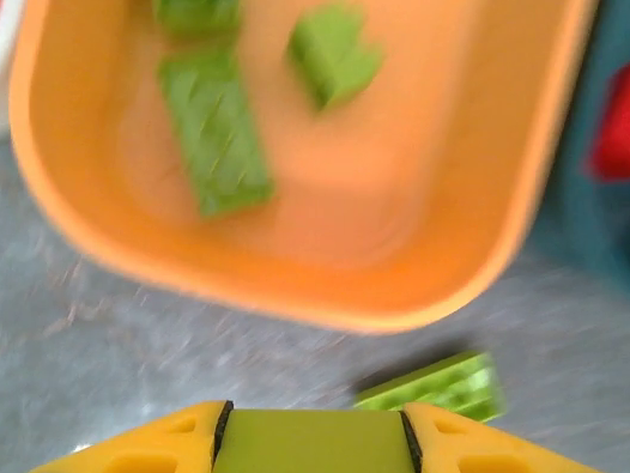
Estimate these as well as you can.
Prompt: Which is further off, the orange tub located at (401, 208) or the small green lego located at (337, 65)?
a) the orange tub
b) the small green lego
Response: a)

